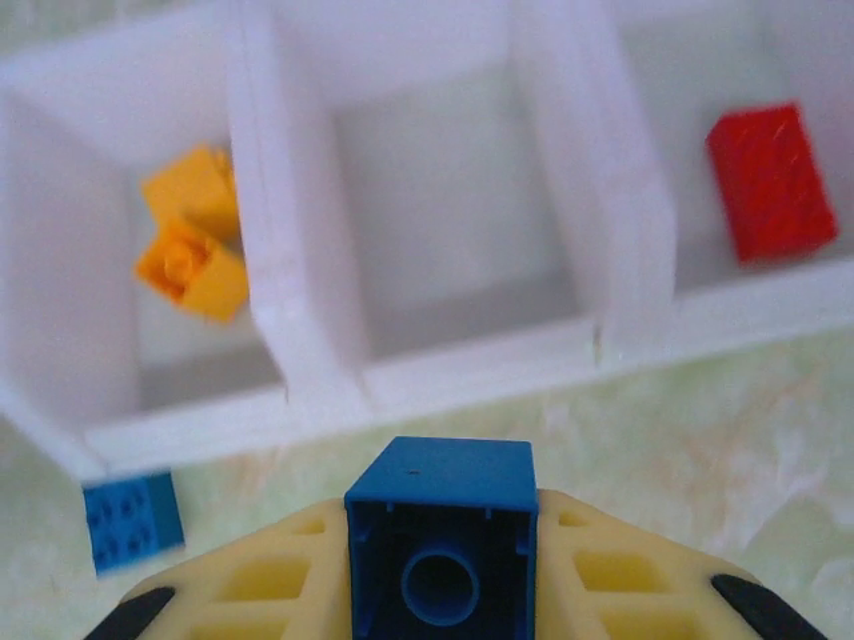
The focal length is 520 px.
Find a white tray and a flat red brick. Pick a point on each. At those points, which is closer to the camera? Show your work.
White tray: pixel (287, 335), depth ≈ 18.1 cm
Flat red brick: pixel (774, 180), depth ≈ 21.4 cm
Comparison: 18.1 < 21.4
Answer: white tray
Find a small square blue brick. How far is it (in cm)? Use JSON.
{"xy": [441, 495], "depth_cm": 8.0}
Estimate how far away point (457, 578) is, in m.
0.086
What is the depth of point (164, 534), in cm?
23.3
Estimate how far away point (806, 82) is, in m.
0.232
